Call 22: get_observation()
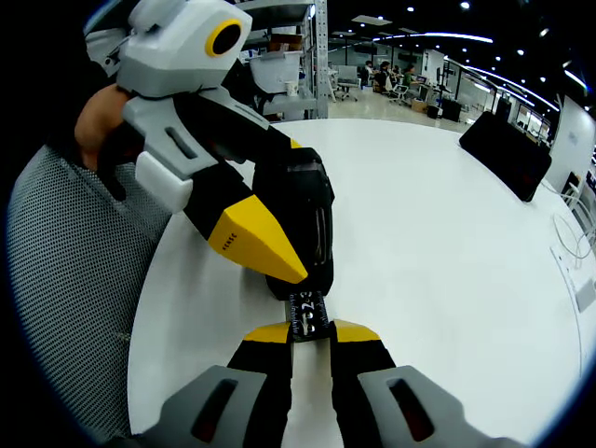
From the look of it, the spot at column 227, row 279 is 15.0 centimeters from the camera.
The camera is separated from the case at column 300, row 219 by 10.3 centimeters.
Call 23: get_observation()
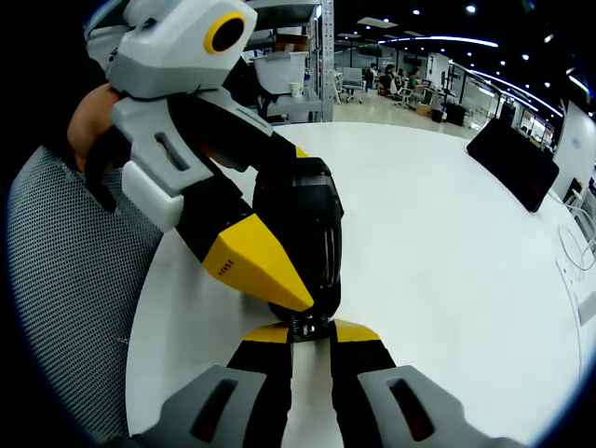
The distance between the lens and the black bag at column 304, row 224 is 8.9 centimeters.
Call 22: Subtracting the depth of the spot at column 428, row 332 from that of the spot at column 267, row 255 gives -2.2 centimeters.
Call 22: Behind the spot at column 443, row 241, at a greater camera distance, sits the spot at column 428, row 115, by 256.5 centimeters.
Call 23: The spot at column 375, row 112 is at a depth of 275.7 centimeters.
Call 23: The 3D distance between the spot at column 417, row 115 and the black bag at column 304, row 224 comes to 416.3 centimeters.
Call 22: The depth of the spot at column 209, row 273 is 15.4 centimeters.
